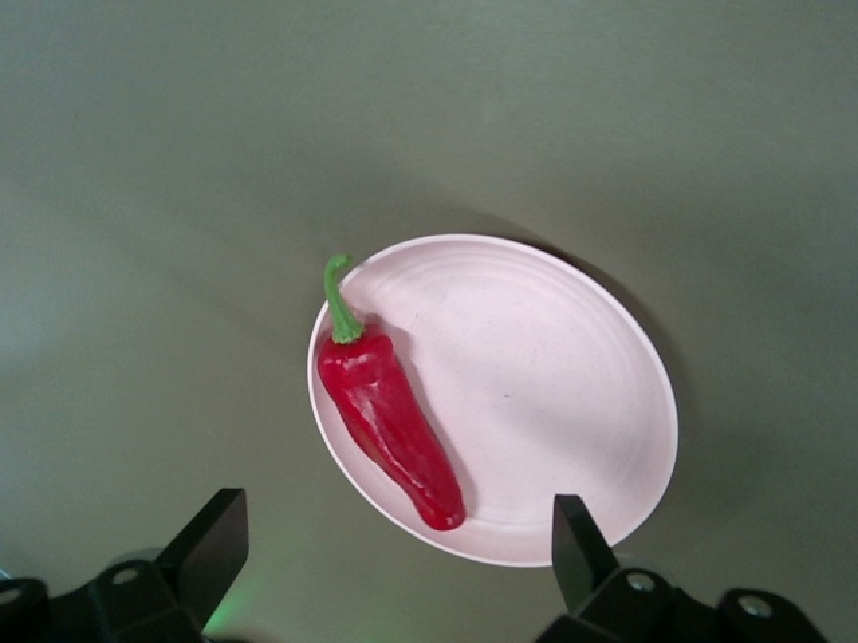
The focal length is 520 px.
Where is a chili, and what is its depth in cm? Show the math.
Location: (388, 411)
Opposite edges: (342, 418), (409, 386)
Size in the image = sqrt((409 - 342)**2 + (418 - 386)**2) = 74 px
Actual size ~ 4.0 cm
Distance from the camera = focal length * actual size / size in the image = 520 * 4.0 / 74 = 28.1 cm
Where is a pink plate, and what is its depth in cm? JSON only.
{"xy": [563, 401], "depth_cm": 27.2}
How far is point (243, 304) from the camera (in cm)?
33.4
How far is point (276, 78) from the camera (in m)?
0.265
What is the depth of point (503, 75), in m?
0.226
